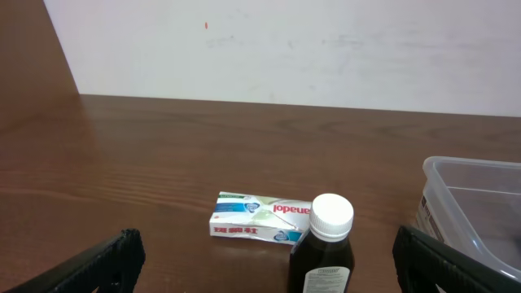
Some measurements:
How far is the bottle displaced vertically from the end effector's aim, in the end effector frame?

down: 8.4 centimeters

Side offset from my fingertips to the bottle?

right: 4.3 centimeters

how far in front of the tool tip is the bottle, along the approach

6.7 centimeters

